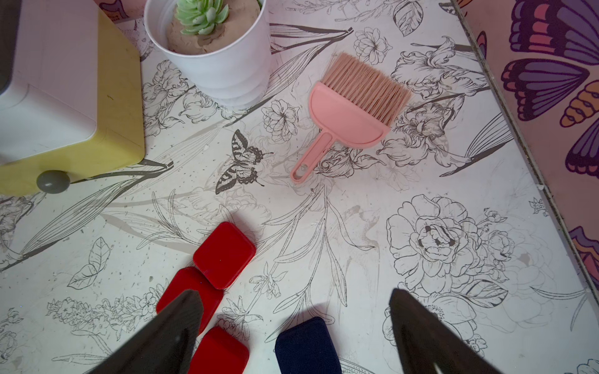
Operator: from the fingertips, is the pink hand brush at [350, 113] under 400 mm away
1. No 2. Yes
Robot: 2. Yes
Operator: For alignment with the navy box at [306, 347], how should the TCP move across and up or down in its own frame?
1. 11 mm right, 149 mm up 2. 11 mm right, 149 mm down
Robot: 2. 11 mm right, 149 mm down
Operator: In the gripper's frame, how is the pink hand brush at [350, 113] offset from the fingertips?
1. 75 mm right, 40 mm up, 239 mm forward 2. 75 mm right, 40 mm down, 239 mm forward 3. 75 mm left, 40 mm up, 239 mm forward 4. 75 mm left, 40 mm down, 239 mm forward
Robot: 1. 75 mm right, 40 mm up, 239 mm forward
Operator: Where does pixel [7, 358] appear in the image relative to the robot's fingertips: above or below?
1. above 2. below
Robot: 2. below
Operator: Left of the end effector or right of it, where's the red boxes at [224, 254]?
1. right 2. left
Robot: 2. left
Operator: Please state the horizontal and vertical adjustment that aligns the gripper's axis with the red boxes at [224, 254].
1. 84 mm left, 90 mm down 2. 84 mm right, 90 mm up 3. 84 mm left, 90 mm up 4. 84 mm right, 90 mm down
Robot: 1. 84 mm left, 90 mm down
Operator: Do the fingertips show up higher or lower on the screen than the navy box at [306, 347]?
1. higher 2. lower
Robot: 1. higher
